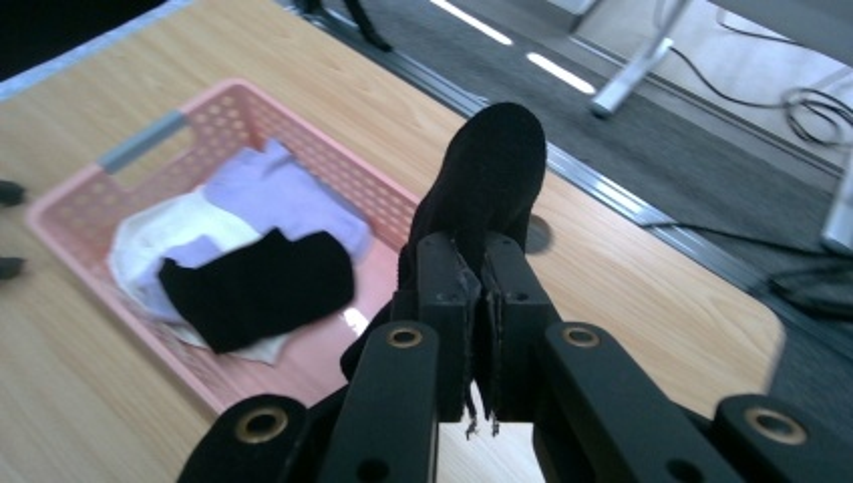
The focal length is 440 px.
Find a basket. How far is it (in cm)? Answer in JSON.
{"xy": [232, 117], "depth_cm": 43.4}
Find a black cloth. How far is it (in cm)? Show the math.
Location: (276, 284)
Opposite edges: (177, 311), (351, 263)
Apparent span = sqrt((351 - 177)^2 + (311 - 263)^2) = 180 px
Real span: about 14.6 cm
Distance from the camera = focal length * real span / apparent span = 440 * 14.6 / 180 = 35.7 cm
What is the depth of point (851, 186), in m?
1.337
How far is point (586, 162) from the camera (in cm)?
133.1
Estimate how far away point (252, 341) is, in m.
0.359
